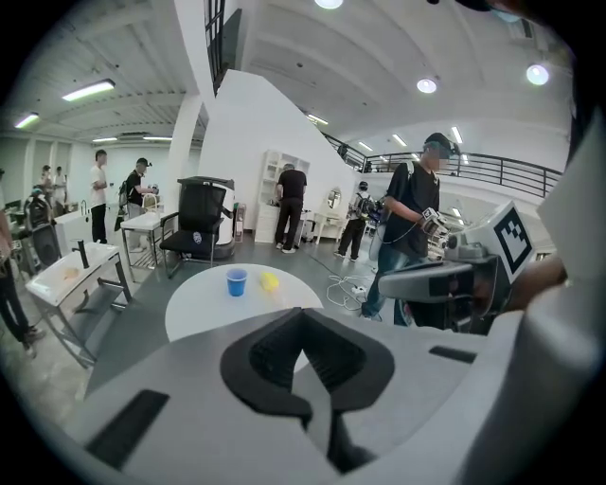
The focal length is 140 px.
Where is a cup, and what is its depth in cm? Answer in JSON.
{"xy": [236, 282], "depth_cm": 41.7}
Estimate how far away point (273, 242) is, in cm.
296.7
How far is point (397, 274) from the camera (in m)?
0.131
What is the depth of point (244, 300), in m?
0.435
